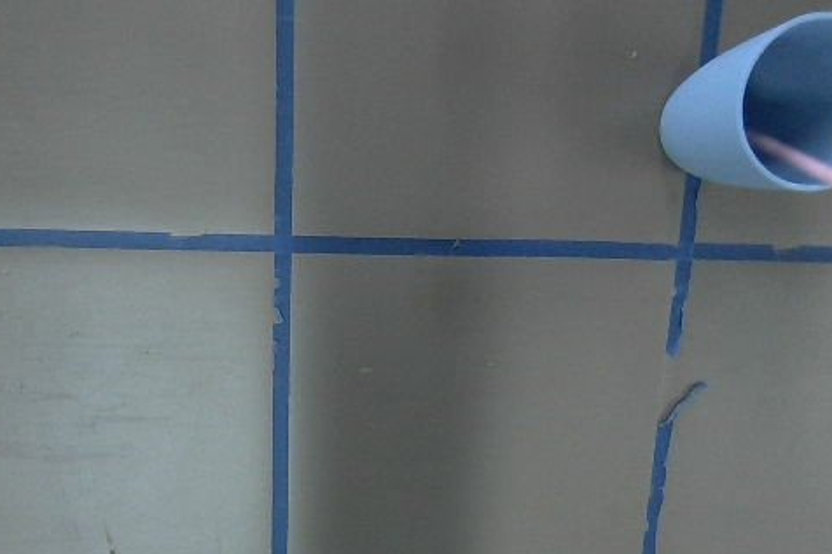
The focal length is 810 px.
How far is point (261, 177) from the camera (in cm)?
45.9
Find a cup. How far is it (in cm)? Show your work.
Location: (811, 84)
Edges: (748, 39), (818, 189)
Size in the image = √((818 - 748)² + (189 - 39)²) = 166 px
True size ≈ 8.3 cm
Depth = focal length · true size / size in the image = 810 · 8.3 / 166 = 40.5 cm
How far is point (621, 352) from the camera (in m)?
0.497
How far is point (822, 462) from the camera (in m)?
0.523
